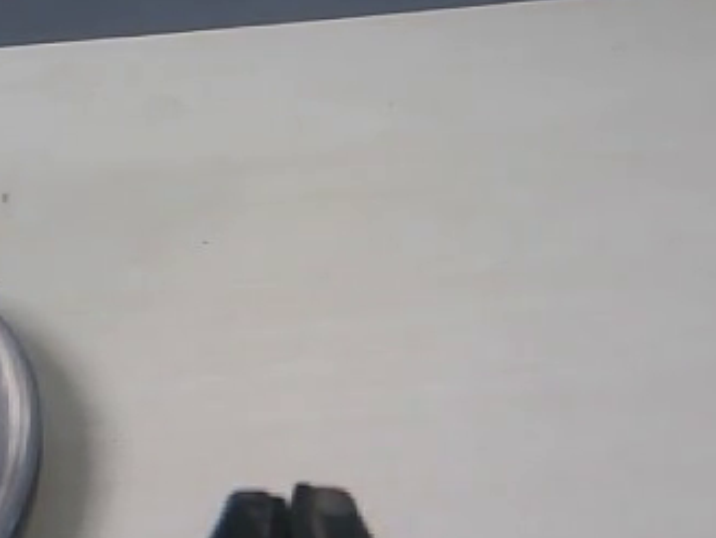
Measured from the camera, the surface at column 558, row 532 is 334mm away.
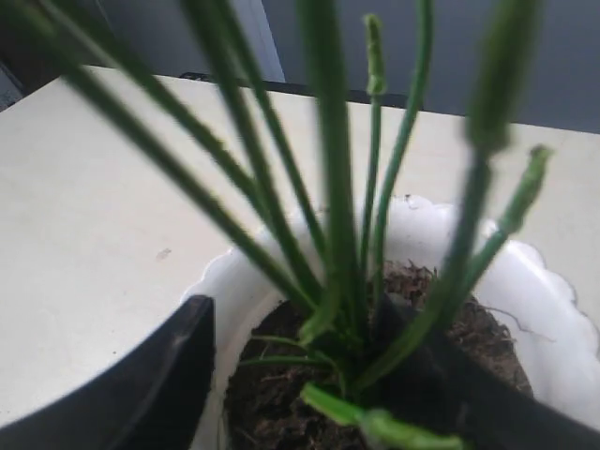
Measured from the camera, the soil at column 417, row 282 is 162mm away.
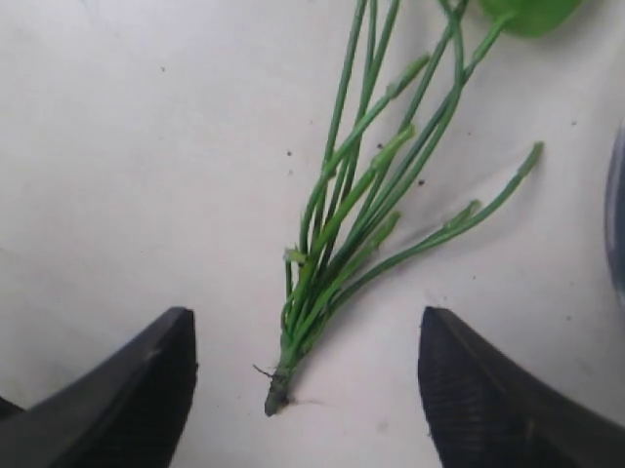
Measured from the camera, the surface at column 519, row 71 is 193mm away.
